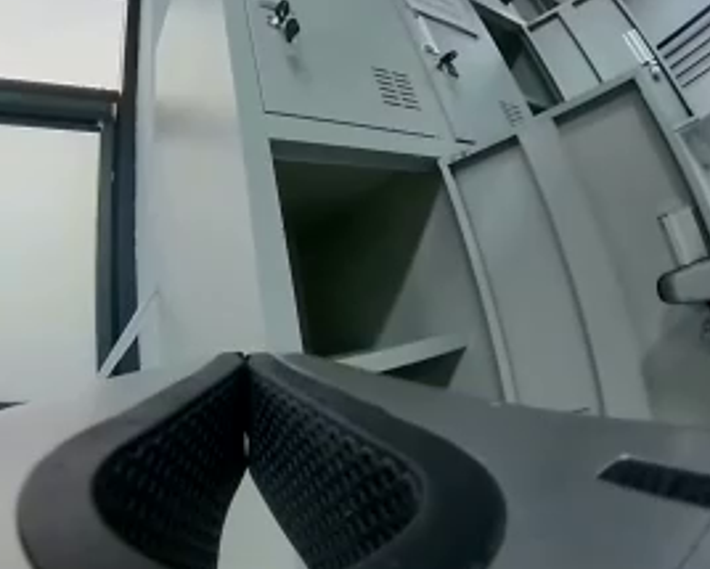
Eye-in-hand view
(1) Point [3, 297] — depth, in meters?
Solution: 0.693 metres.
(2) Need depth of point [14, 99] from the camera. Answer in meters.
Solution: 0.702 metres.
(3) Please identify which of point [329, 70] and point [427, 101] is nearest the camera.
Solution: Point [329, 70].
